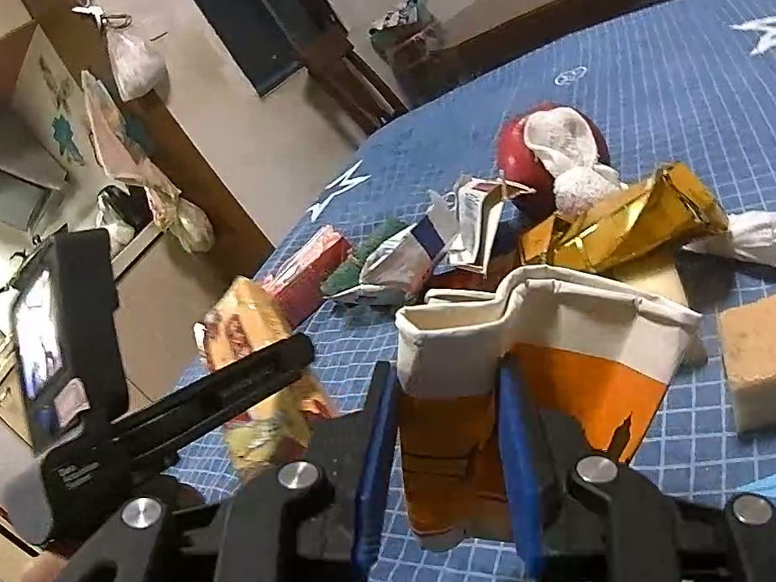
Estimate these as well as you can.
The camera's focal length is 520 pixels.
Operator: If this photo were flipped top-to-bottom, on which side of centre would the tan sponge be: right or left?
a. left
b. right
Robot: b
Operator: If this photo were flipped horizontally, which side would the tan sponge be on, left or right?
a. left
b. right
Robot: a
